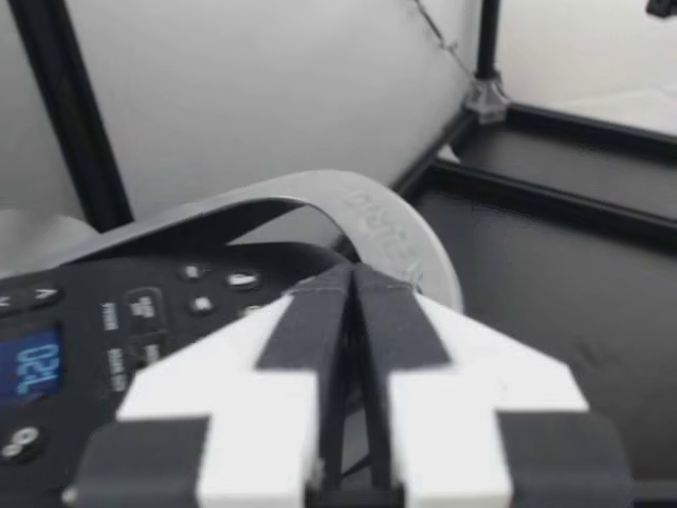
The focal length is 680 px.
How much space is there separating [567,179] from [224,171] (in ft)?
0.975

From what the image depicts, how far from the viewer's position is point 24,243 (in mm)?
240

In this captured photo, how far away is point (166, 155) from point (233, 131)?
0.057 metres

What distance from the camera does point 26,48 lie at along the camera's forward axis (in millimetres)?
330

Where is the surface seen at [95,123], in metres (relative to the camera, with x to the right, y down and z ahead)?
(-0.146, -0.070, 0.373)

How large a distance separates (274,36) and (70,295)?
1.072ft

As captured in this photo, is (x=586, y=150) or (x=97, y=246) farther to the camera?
(x=586, y=150)

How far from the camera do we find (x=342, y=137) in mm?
559

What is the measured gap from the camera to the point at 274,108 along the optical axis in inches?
19.44

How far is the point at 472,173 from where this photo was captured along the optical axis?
23.11 inches

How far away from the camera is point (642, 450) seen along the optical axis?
398 millimetres

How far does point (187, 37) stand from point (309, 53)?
11.2 centimetres

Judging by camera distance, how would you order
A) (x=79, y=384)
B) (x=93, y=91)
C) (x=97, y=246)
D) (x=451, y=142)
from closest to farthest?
(x=79, y=384)
(x=97, y=246)
(x=93, y=91)
(x=451, y=142)

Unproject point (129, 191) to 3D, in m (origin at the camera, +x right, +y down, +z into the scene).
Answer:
(-0.141, -0.036, 0.415)

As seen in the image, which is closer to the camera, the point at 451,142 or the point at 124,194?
the point at 124,194

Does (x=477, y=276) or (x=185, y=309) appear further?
(x=477, y=276)

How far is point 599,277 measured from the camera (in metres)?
0.508

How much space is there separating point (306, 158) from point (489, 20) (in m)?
0.235

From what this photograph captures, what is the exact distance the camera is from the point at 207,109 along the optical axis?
0.446m

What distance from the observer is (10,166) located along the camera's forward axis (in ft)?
1.152

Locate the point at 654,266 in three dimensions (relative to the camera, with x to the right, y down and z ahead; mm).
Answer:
(227, 13, 517)

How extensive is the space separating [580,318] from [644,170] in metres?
0.188

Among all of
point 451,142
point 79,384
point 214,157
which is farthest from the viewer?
point 451,142
